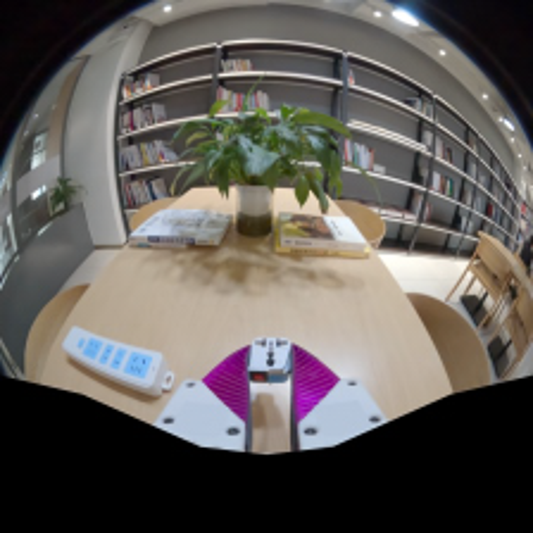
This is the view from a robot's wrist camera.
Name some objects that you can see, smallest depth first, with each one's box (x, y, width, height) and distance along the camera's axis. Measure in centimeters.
1. white power strip: [62, 326, 112, 71]; 18.3 cm
2. wooden table: [43, 188, 409, 264]; 32.2 cm
3. book: [274, 221, 97, 38]; 45.7 cm
4. book: [278, 212, 91, 40]; 48.3 cm
5. glass vase: [236, 186, 38, 52]; 48.7 cm
6. book: [128, 209, 105, 36]; 49.3 cm
7. wooden chair: [336, 200, 49, 50]; 81.5 cm
8. wooden chair: [128, 197, 48, 34]; 88.3 cm

